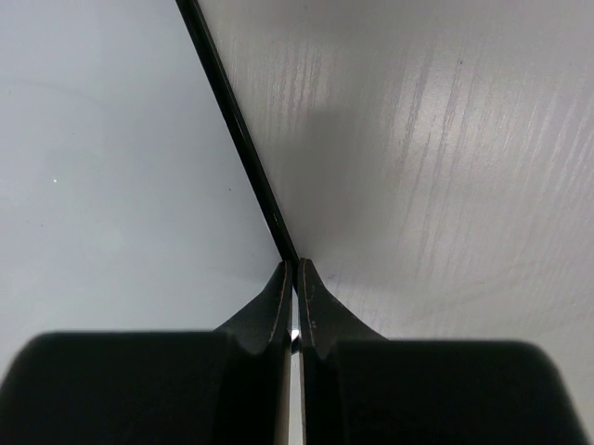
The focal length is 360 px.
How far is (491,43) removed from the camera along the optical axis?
0.11 metres

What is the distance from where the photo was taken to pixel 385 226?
13.5 centimetres

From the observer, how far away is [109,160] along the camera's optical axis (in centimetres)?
13.8

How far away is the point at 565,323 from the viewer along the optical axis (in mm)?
142

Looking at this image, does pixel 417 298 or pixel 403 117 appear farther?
pixel 417 298

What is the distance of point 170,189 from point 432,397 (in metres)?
0.13

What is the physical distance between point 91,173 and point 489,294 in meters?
0.16

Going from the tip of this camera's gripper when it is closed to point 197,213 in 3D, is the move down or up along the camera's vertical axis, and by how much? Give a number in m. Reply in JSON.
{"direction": "up", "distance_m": 0.023}

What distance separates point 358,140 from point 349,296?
2.50 inches

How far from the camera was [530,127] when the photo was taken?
11.4 cm

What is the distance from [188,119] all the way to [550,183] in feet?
0.41

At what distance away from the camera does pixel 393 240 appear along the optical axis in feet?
0.45

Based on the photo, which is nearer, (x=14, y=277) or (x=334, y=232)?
(x=334, y=232)

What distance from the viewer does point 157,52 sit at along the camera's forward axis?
0.12m

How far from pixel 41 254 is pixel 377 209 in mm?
148

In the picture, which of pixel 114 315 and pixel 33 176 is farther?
pixel 114 315

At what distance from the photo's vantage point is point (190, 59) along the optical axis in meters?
0.12

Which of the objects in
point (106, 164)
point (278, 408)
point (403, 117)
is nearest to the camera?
point (278, 408)

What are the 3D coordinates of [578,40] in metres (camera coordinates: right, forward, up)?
(0.081, 0.103, 0.054)

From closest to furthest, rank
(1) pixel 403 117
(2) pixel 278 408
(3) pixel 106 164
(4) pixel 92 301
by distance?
(2) pixel 278 408 < (1) pixel 403 117 < (3) pixel 106 164 < (4) pixel 92 301

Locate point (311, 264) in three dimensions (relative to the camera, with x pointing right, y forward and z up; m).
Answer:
(0.005, 0.138, -0.014)

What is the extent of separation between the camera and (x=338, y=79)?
0.12 metres

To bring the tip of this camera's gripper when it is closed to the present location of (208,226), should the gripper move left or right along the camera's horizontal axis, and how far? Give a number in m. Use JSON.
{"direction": "left", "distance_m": 0.034}

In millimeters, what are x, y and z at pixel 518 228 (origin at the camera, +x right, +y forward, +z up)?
(79, 129, 0)

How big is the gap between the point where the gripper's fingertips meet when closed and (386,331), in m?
0.05

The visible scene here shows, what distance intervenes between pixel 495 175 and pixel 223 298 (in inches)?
4.56

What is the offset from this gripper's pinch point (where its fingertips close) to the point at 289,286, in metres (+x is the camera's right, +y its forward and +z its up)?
(-0.001, -0.035, -0.001)
